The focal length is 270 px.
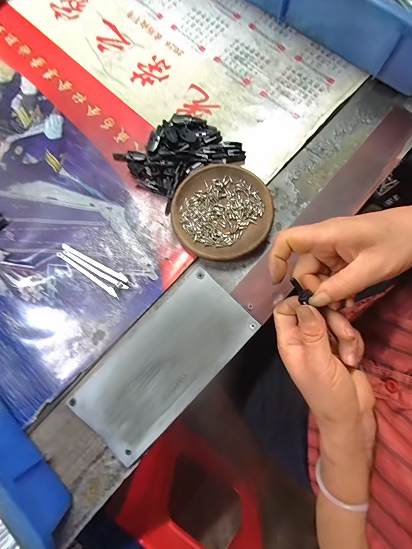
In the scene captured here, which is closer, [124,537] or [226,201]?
[226,201]

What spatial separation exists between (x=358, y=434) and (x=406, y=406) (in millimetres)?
71

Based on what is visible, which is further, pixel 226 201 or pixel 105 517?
pixel 105 517

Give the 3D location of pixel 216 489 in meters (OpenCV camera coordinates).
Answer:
(0.034, 0.672, 0.850)

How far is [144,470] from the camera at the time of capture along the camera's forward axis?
555 millimetres

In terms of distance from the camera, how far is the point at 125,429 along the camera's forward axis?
10.97 inches

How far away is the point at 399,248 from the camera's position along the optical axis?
0.210 m

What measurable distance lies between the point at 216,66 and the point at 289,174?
0.599ft

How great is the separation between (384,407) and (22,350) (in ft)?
1.278

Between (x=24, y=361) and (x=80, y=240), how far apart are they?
149mm

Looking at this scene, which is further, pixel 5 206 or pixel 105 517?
pixel 105 517

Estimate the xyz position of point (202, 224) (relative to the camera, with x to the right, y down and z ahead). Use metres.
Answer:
(-0.004, -0.059, 0.315)

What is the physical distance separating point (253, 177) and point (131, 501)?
23.71 inches

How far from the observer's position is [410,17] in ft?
0.888

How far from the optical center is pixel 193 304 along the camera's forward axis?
30.4 cm

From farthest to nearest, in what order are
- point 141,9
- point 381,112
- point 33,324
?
1. point 141,9
2. point 381,112
3. point 33,324

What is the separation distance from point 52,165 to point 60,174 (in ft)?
0.055

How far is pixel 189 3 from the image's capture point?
1.254 ft

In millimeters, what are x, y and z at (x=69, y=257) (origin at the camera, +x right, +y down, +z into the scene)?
(-162, -21, 321)

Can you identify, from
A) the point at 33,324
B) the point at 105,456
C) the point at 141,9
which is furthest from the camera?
the point at 141,9

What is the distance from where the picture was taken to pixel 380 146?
1.099 ft

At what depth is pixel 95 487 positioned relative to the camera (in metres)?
0.277

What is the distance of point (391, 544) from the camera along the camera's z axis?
0.218m
